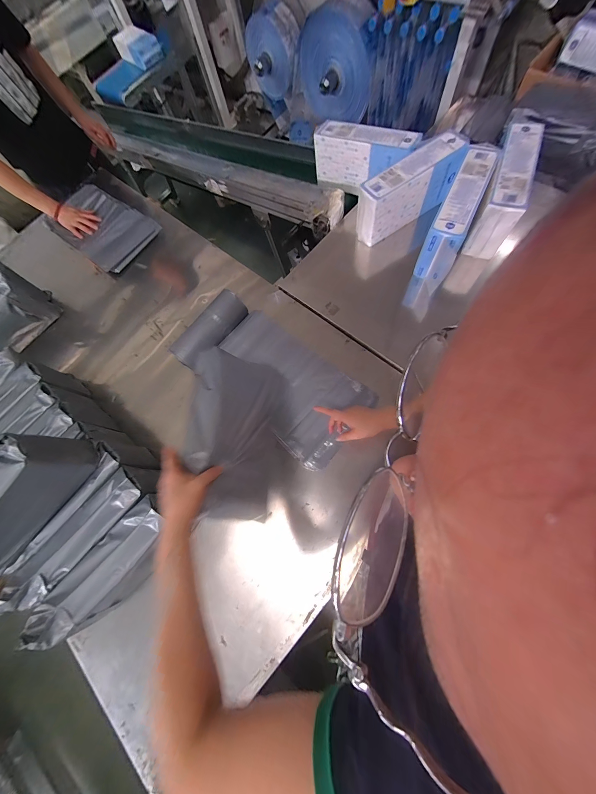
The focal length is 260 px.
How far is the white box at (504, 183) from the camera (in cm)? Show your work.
Edge pixels: (533, 121), (483, 259)
Actual size ≈ 42.0 cm
Apparent size = √((533 − 483)² + (259 − 121)²) = 147 px
Distance from the camera = focal length × actual size ÷ apparent size = 260 × 42.0 ÷ 147 = 74.3 cm
